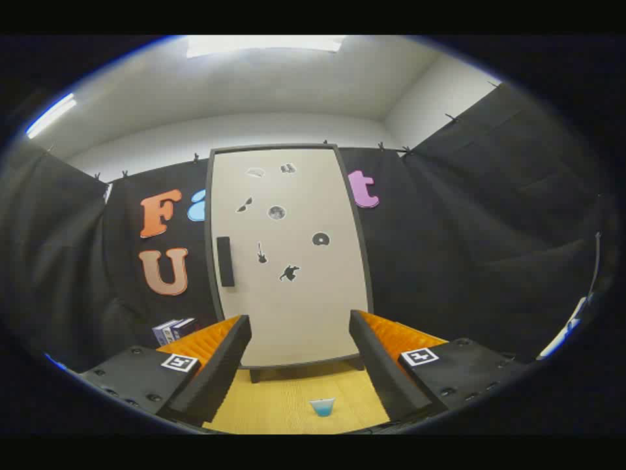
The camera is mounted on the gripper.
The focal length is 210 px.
Distance between the point at (149, 344) and the point at (356, 154) please
Measure in centimetres. Digits only.
175.3
Can you estimate how far the point at (434, 211) is from the point at (360, 294) (centimetres)? Digits only.
91.1
Please tell me the depth of the point at (410, 220) as seen from the camera. Measure in centimetres. Digits only.
116.8
Can you tell how far the point at (149, 344) is from the camera (centimetres)? Digits only.
73.3
closer one? the point at (360, 294) / the point at (434, 211)
point at (360, 294)
Tell me which of the point at (348, 239) and the point at (356, 154) is more distant from the lens.
point at (356, 154)
Find the depth of the point at (268, 267). Measure in centimetres. Digits only.
50.8
Distance between the point at (268, 267) and the point at (410, 220) please
Measure in centimetres. Digits only.
96.9
